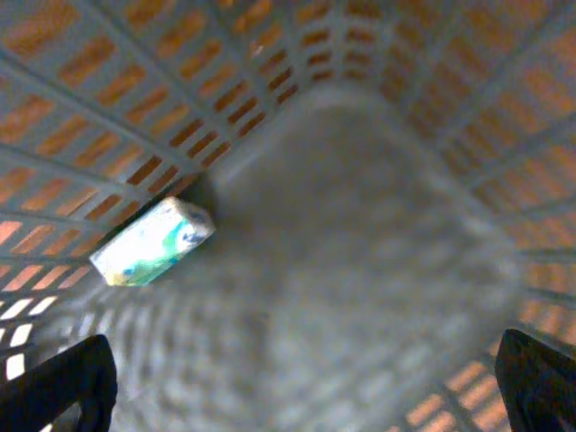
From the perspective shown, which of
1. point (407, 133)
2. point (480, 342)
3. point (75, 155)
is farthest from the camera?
point (407, 133)

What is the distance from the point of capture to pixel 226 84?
0.771ft

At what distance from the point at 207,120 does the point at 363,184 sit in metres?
0.124

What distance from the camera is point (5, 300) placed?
270 millimetres

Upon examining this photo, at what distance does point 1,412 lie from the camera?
65 mm

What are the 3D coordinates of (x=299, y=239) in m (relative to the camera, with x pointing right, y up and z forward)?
(0.009, -0.018, 0.304)

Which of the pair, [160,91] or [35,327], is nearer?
[160,91]

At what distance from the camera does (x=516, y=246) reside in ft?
0.861

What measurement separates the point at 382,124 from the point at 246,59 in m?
0.121

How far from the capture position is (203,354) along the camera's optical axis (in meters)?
0.306

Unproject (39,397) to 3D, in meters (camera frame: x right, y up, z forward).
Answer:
(-0.045, -0.033, 0.072)

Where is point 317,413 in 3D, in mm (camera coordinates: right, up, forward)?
(22, -146, 286)

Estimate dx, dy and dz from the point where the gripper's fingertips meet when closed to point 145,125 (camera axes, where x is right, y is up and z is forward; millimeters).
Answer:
(-83, 84, 125)

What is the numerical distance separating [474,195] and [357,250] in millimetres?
93

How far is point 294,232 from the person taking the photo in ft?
1.001

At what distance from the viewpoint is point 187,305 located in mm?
313

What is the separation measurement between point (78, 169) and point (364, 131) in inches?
7.66

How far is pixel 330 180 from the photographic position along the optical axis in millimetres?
302

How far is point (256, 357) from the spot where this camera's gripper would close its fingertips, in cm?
22.0

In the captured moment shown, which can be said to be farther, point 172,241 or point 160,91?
point 172,241

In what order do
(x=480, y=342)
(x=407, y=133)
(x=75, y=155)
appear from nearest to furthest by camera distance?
1. (x=75, y=155)
2. (x=480, y=342)
3. (x=407, y=133)

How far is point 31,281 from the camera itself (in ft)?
0.889

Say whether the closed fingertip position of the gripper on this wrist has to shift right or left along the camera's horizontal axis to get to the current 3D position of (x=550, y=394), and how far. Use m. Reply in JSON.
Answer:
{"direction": "right", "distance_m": 0.044}

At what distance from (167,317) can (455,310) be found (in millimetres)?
221

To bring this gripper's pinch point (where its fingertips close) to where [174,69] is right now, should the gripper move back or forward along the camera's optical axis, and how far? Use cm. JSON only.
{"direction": "forward", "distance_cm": 10.4}

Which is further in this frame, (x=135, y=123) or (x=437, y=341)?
(x=437, y=341)

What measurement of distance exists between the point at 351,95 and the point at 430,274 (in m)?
0.149
